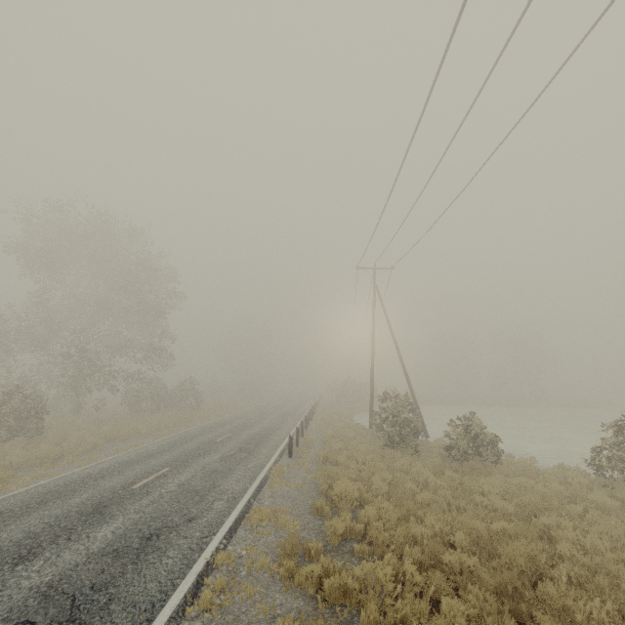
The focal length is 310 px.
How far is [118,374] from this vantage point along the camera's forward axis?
28.1 metres

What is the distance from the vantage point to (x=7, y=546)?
6410 mm

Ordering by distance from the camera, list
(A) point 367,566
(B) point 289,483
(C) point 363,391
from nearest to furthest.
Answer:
1. (A) point 367,566
2. (B) point 289,483
3. (C) point 363,391

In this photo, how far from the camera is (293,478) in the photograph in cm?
1179

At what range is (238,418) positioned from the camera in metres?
26.6

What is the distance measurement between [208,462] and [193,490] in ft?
10.6

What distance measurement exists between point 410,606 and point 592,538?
4802 mm

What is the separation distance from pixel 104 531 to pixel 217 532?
2.48 m

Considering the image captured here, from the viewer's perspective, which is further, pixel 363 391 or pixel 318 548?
pixel 363 391

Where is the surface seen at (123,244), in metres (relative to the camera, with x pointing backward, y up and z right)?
(-27.70, 6.02, -16.75)

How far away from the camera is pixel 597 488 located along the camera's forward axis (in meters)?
10.1

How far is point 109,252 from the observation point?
28984 mm

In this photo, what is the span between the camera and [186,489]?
9.75 metres

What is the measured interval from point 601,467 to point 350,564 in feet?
36.0

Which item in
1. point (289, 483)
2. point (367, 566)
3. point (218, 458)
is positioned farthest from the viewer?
point (218, 458)

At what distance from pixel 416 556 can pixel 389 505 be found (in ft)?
8.82

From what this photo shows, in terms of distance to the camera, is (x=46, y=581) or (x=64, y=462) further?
(x=64, y=462)

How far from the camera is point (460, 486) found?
10.2m

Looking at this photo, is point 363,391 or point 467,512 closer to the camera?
point 467,512

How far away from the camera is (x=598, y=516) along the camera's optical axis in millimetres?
8898

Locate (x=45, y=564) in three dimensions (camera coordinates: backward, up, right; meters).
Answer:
(-5.80, -4.68, -4.95)
